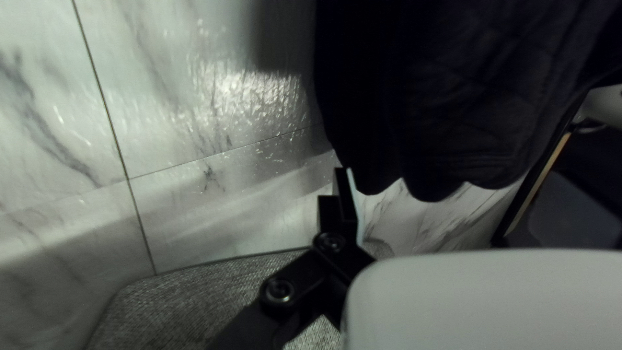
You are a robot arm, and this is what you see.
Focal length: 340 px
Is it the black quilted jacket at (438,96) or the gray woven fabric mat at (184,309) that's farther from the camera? the gray woven fabric mat
